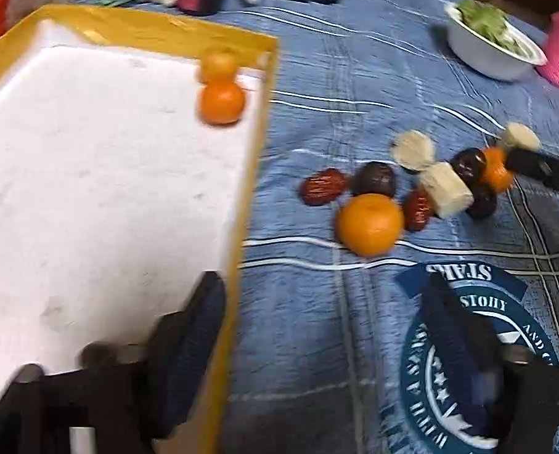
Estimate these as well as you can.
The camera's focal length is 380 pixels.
**What is the range offset of the spot at (57, 1) behind the spot at (221, 255) (meters)? No need to be exact. Reply in plain English.**
That's about 0.54 m.

**What is the range offset of the spot at (500, 54) behind the spot at (224, 183) (meters)? No need to be exact. Reply in plain English.**
That's about 0.12 m.

**What is the range offset of the spot at (220, 70) behind the spot at (241, 228) (meters)? No need to be exact. Reply in plain English.**
That's about 0.09 m.

**is the spot at (74, 135) further away than 0.1 m from cam**
Yes.

**Estimate the real-world distance between the spot at (74, 135) and the spot at (241, 228). (Unit: meters) No need to be exact. Reply in plain English.**
Best guess: 0.15 m.

**Estimate, in the real 3D scene, the distance from the spot at (57, 1) to the spot at (224, 183). (Unit: meters) No need to be exact. Reply in plain English.**
Straight line: 0.94 m.

